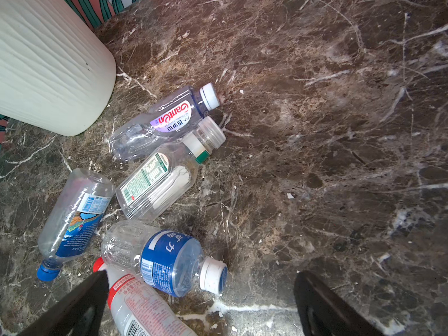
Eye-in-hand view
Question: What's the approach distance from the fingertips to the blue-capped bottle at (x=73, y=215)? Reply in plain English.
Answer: The blue-capped bottle at (x=73, y=215) lies ahead of the gripper tips, along the gripper axis, by 17.1 cm.

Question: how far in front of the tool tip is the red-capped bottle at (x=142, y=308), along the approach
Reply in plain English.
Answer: Measured along the approach axis, the fingertips are short of the red-capped bottle at (x=142, y=308) by 6.8 cm.

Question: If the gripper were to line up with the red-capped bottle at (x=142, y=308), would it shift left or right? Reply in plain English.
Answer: To center on the red-capped bottle at (x=142, y=308), the arm must translate left.

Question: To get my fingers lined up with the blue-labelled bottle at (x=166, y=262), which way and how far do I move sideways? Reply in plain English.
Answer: Seen from the wrist camera, the blue-labelled bottle at (x=166, y=262) is offset from the fingertips by 3.4 cm left.

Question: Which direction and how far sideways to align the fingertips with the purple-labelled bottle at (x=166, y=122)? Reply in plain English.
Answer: The left-right offset of the purple-labelled bottle at (x=166, y=122) with respect to the end effector is 4.4 cm left.

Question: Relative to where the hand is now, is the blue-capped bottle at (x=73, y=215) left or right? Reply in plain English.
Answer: To grasp the blue-capped bottle at (x=73, y=215), the jaws have to slide left.

